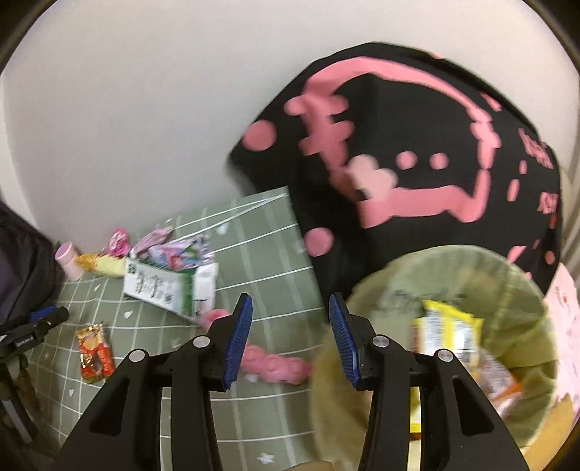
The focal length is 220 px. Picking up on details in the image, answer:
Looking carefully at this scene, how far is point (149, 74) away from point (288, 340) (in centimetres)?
39.0

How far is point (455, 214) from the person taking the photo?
0.225 metres

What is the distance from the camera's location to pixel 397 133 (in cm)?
19.9

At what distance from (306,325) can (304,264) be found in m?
0.076

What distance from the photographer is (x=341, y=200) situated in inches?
10.04

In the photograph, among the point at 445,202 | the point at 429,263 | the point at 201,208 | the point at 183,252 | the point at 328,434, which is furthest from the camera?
the point at 201,208

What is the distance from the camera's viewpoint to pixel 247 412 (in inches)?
7.27

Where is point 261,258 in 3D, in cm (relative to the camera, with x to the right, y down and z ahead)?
(-3.3, 1.8, 26.5)

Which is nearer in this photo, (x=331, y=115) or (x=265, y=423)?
(x=265, y=423)

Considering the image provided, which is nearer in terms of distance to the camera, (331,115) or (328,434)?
(328,434)

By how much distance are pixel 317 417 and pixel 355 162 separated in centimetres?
24.3

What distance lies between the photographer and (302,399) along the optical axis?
0.650 ft

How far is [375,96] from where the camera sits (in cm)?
19.0

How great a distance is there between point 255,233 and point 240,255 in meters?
0.035

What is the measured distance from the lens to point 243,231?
271 mm

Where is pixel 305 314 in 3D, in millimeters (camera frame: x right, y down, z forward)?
(18, 84, 257)

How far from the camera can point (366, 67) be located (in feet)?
0.612
